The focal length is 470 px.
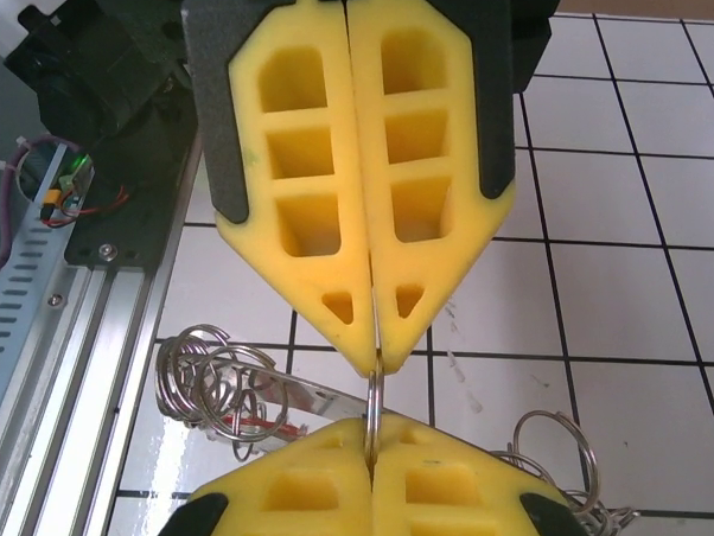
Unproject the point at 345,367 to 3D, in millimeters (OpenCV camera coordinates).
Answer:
(-8, 70, 331)

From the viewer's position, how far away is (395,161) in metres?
0.086

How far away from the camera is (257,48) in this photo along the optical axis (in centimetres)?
7.6

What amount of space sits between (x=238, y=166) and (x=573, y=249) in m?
0.361

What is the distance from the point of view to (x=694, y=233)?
1.285 ft

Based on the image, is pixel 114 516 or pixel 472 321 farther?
pixel 472 321

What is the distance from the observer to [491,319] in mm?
351

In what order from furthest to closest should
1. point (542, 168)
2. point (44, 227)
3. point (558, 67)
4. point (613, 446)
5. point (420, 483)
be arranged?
point (558, 67), point (542, 168), point (44, 227), point (613, 446), point (420, 483)

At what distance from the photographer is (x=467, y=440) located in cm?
31.0

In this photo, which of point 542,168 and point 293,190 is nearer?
point 293,190

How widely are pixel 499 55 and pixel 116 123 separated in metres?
0.289

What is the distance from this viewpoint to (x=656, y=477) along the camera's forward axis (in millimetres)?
301

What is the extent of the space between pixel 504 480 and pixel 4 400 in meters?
0.364

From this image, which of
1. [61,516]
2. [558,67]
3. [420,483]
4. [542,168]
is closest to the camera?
[420,483]

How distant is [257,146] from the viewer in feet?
0.255

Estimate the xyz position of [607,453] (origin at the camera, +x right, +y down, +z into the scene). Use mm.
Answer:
(168, 124, 308)

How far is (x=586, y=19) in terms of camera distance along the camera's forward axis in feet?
1.719

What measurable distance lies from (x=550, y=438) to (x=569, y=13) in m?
0.472

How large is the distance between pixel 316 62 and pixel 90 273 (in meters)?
0.345

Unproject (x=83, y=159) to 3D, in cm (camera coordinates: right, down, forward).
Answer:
(-23.5, -9.3, 40.3)

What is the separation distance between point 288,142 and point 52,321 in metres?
0.340

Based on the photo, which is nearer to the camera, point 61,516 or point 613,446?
point 61,516

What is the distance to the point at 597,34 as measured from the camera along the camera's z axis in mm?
511
